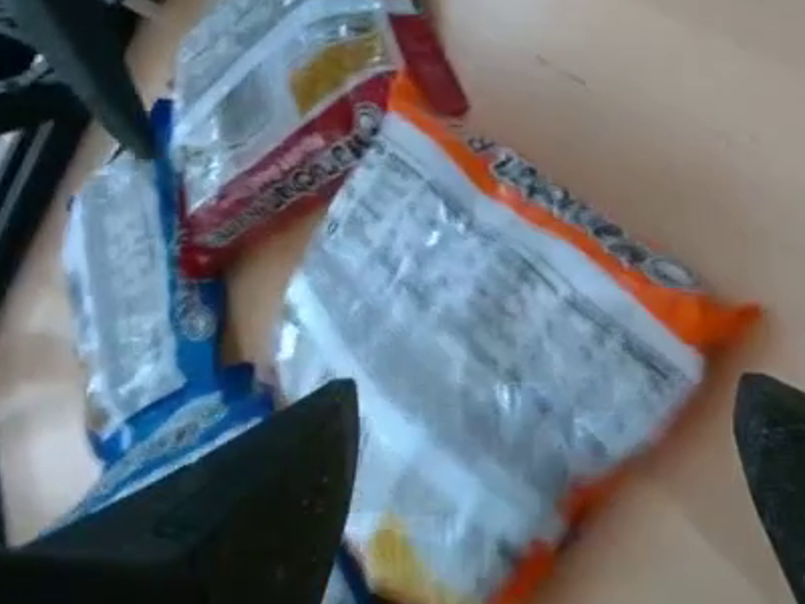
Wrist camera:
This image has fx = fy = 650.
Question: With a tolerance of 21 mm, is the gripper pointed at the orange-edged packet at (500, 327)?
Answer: Yes

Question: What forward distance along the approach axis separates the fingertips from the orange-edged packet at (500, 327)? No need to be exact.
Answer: 4 cm

